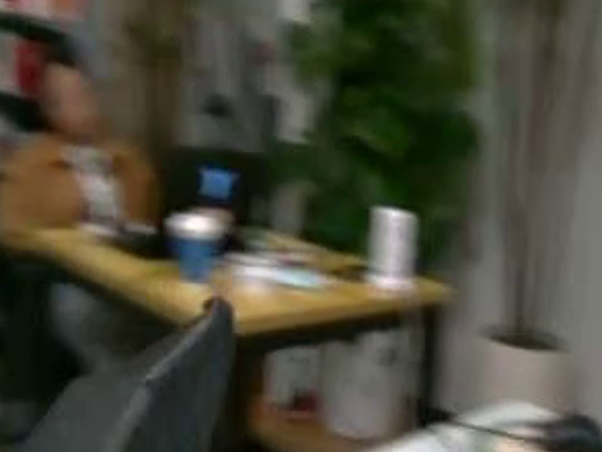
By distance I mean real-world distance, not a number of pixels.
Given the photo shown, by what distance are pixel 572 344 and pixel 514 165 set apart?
608 millimetres

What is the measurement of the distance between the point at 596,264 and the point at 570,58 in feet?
2.035

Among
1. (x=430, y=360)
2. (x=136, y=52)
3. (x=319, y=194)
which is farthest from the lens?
(x=136, y=52)

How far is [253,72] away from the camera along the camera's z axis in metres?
3.682

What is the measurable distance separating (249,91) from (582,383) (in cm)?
205.1

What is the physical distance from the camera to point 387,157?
2707 mm

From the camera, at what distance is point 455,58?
2695 mm

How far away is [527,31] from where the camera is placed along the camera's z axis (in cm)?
249.5

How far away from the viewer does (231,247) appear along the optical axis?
2017 millimetres

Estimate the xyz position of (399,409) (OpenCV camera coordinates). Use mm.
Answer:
(446, 620, 2946)

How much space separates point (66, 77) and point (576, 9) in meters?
1.865

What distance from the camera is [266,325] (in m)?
1.475

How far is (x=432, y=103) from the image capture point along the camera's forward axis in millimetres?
2711

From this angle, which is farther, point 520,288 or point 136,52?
point 136,52

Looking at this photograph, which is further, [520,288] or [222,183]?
[520,288]

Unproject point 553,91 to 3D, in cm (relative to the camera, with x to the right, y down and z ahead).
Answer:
(98.6, -40.1, 251.7)

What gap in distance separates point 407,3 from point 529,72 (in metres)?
0.578

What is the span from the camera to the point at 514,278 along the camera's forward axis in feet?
8.306

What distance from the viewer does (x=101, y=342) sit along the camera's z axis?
7.069 ft

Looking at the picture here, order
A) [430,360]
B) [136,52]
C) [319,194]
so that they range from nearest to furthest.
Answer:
[430,360], [319,194], [136,52]

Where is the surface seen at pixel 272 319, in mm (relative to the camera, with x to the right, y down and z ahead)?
(-56, 154, 1487)

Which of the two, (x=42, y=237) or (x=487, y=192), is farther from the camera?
(x=487, y=192)

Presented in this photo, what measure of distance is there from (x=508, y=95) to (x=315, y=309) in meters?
1.383
